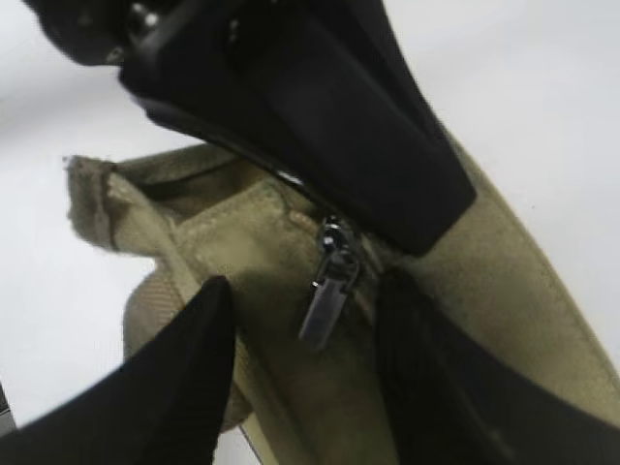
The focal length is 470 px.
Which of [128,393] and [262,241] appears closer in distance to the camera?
[128,393]

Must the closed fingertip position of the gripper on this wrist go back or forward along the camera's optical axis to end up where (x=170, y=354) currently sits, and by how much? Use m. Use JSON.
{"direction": "back", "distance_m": 0.038}

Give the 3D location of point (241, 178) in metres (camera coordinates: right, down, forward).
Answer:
(-0.022, -0.011, 0.146)

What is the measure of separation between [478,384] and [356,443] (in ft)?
0.197

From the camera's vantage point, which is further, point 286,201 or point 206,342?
point 286,201

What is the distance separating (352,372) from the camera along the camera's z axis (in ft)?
0.410

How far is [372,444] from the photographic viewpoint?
0.121 meters

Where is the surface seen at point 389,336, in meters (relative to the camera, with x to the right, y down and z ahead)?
(0.017, 0.027, 0.106)

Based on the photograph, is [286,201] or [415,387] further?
[286,201]

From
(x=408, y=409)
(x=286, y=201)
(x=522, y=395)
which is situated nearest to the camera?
(x=522, y=395)

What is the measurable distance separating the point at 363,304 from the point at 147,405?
2.77 inches

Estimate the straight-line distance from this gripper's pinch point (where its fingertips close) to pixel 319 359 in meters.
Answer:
0.014

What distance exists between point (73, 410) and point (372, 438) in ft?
0.258

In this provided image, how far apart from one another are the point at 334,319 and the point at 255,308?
0.021 metres

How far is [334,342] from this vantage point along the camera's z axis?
126 mm

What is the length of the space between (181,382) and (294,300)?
5.3 centimetres

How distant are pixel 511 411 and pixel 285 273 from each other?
72 millimetres

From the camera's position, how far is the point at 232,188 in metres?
0.145

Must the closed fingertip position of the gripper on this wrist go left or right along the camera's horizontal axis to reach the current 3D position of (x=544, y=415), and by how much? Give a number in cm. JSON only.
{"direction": "right", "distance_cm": 3.2}

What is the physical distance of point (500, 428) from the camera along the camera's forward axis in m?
0.060

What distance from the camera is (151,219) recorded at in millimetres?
131

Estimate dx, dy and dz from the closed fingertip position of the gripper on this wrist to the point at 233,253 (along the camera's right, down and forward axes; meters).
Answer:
(-0.020, -0.015, 0.006)

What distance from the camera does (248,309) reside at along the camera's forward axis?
0.411ft

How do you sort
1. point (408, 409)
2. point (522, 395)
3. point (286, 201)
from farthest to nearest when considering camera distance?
point (286, 201), point (408, 409), point (522, 395)

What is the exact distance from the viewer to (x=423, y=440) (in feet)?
0.274

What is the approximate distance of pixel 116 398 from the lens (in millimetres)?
70

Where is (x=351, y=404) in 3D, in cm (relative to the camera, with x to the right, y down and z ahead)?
(1.0, 4.9, 12.3)
